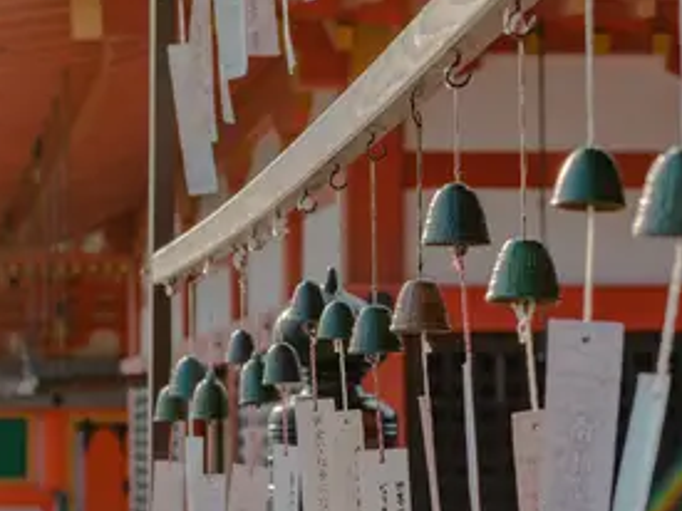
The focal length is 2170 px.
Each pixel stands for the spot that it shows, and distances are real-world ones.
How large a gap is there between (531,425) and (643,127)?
4.83 metres

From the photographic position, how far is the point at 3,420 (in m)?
21.3

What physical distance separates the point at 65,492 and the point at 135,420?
513 cm

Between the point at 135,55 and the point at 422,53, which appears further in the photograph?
the point at 135,55

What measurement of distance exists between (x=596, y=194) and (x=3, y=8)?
7.10 meters

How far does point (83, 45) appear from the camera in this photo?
10.1m

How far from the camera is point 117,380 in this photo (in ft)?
66.4

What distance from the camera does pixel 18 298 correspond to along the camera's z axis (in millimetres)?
20276

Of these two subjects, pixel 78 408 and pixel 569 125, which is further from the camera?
pixel 78 408

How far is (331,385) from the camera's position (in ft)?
17.5

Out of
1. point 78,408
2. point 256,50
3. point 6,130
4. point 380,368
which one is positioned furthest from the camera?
point 78,408

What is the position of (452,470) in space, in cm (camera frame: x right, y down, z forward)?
(39, 76, 767)

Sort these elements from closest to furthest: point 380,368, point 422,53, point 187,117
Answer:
1. point 422,53
2. point 187,117
3. point 380,368

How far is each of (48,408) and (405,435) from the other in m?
13.5

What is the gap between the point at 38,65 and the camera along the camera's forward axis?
34.9ft

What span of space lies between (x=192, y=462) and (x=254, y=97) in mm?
3583

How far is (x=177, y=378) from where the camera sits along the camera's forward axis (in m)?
6.28

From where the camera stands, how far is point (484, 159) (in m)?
7.66

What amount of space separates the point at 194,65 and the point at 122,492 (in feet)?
51.1

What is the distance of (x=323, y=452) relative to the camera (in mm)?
4311

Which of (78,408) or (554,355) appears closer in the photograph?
(554,355)

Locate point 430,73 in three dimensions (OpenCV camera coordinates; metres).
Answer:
(0.14, -0.29, 3.42)

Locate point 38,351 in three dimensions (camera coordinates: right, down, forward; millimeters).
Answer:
(-2805, 885, 20141)
